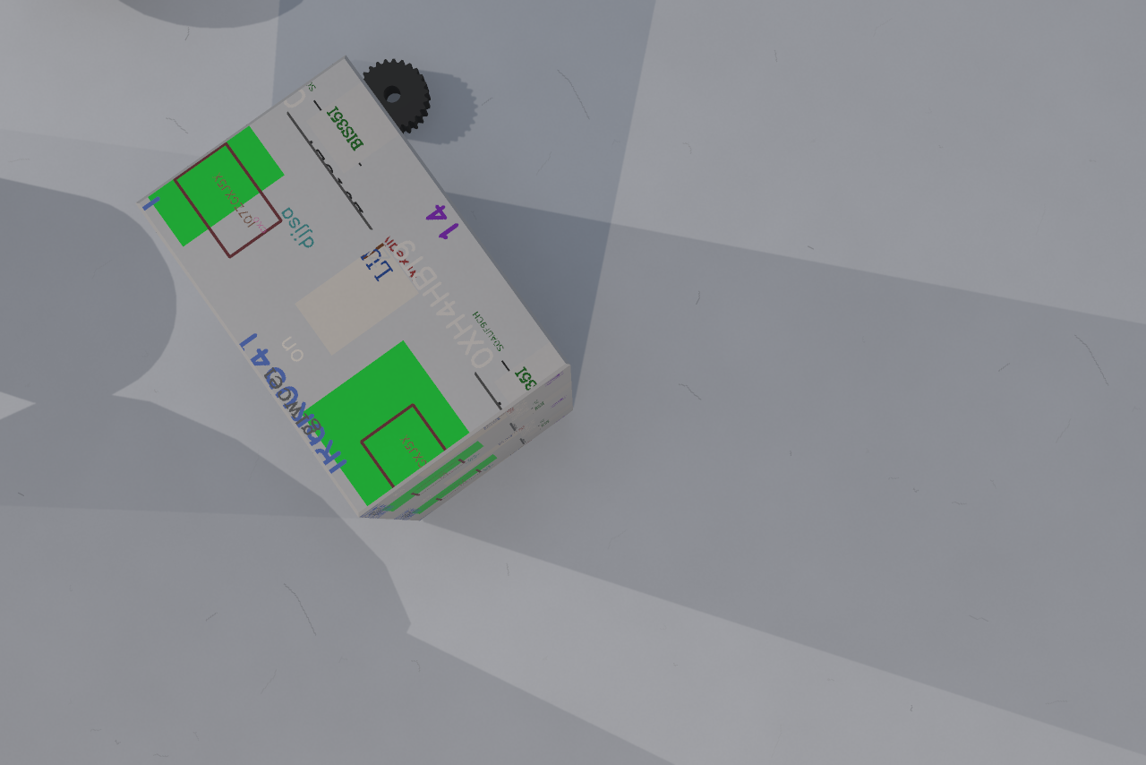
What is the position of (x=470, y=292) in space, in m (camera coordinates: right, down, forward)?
(-0.024, -0.021, 0.411)

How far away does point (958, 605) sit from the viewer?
562 millimetres

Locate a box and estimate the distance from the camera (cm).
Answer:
(363, 298), 41.1 cm

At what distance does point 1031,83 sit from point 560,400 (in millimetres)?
203

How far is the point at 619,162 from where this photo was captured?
57.4 centimetres

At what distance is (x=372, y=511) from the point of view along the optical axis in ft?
1.371

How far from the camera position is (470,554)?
0.564 metres

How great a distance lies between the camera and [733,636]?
1.842 feet

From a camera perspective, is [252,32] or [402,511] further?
[252,32]

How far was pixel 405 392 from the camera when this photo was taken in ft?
1.341

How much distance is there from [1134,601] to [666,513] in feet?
0.500

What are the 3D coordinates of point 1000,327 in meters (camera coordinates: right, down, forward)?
(0.139, -0.018, 0.569)

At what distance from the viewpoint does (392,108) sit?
56.6cm

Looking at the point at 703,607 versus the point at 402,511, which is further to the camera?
the point at 703,607

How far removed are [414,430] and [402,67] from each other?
196 millimetres

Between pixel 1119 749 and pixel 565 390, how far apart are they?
0.228 m

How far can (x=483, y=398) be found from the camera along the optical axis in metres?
0.408

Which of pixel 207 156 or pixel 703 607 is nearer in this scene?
pixel 207 156
